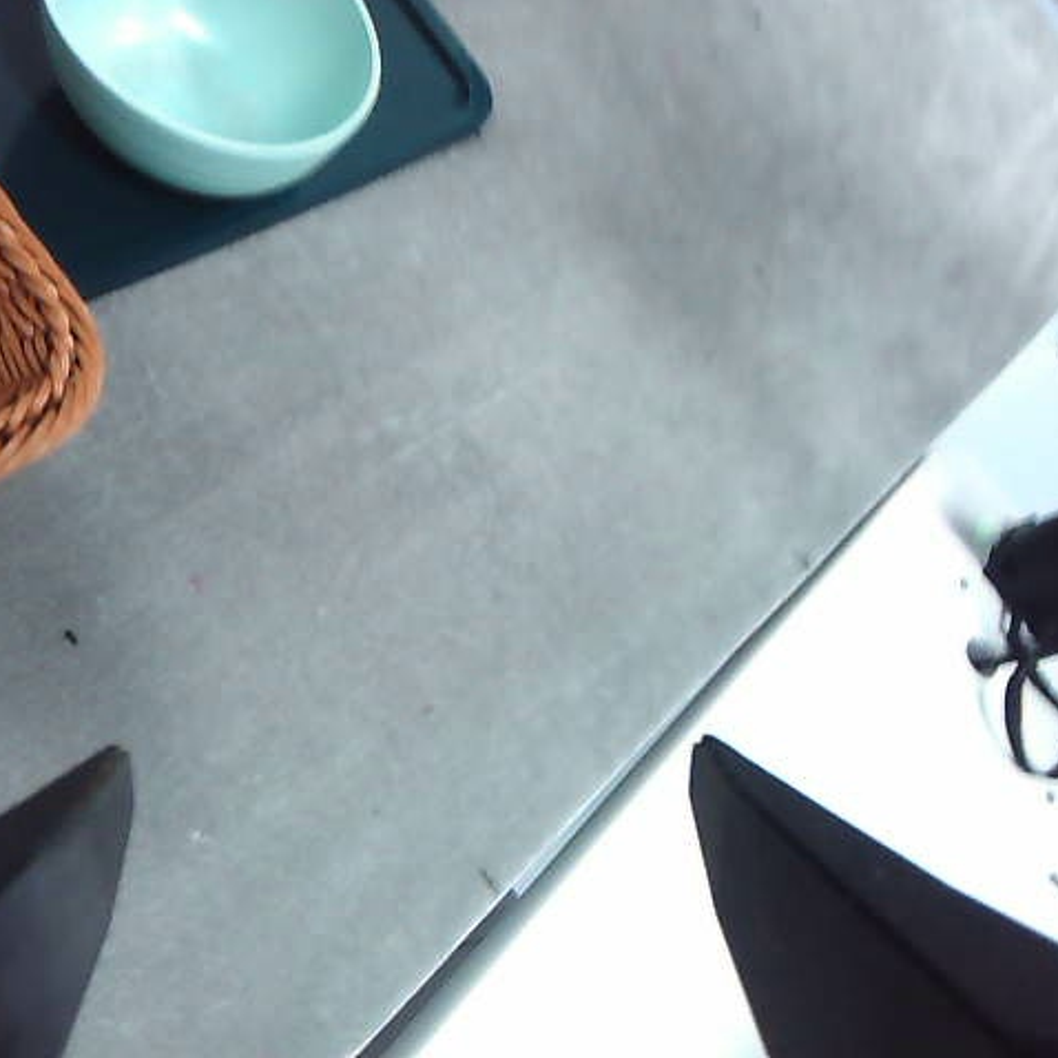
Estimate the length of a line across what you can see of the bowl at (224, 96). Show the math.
Physical size: about 10.3 cm
Edges: (69, 96), (375, 96)
Size in the image = 375 - 69 = 306 px
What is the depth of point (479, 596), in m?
0.377
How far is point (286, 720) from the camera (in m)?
0.329
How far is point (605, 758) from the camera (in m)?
0.376
